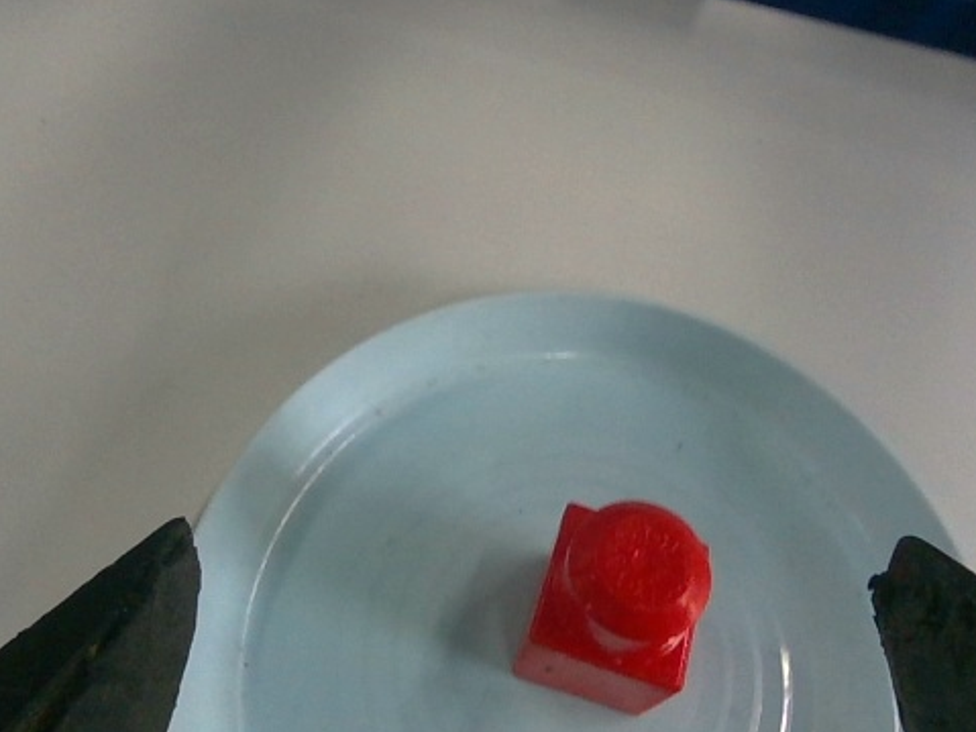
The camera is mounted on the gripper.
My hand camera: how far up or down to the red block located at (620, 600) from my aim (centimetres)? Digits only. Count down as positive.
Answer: +4
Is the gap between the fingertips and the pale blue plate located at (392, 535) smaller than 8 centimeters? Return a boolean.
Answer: false
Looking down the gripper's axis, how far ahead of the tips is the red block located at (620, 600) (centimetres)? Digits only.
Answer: 3
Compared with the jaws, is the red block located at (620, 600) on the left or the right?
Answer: right
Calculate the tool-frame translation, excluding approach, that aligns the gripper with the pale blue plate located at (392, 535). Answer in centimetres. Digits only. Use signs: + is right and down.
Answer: -3, +7
